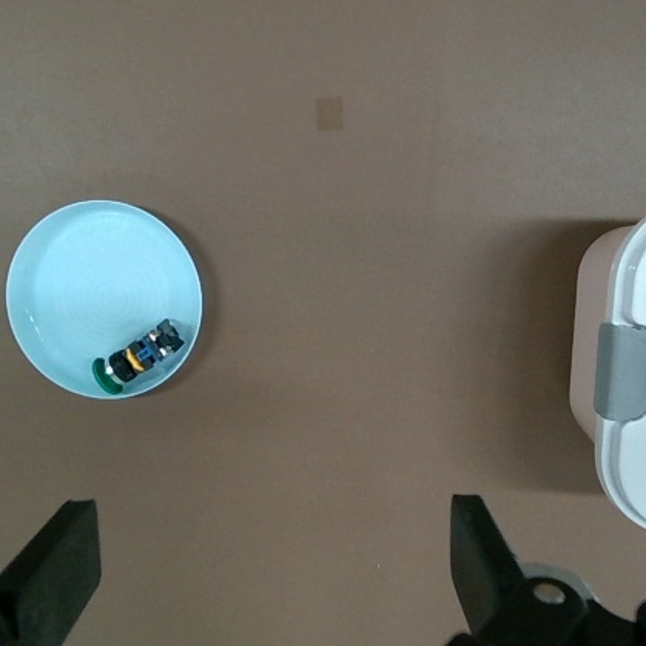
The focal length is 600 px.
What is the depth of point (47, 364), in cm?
56.4
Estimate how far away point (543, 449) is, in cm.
55.4
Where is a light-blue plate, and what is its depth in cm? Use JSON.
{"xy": [100, 269], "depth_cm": 55.9}
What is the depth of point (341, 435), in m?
0.563
